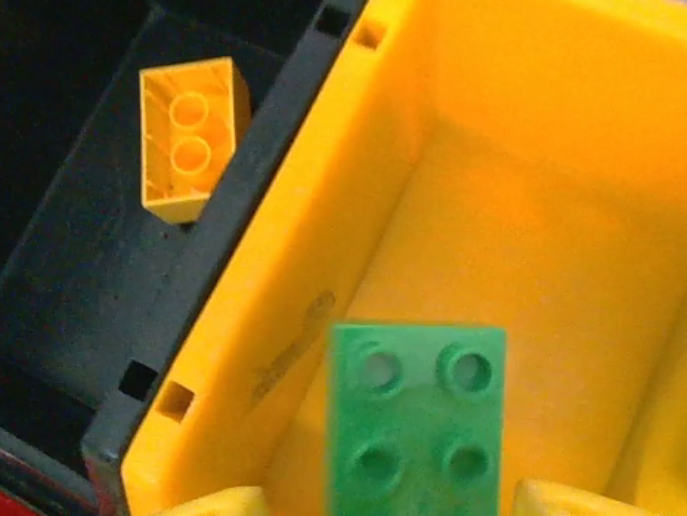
Tell me how far into the scene point <596, 228> sits, measured from the camera. Give it in meters.
Answer: 0.187
Estimate the camera's range to the yellow-orange bin at <575, 130>. Give it in meters.
Answer: 0.170
what is distance of the black bin at <73, 308> to the camera
Give it in meters.
Answer: 0.211
Depth ordering question: point <378, 503> in front of point <560, 201> relative to the camera?
Answer: yes
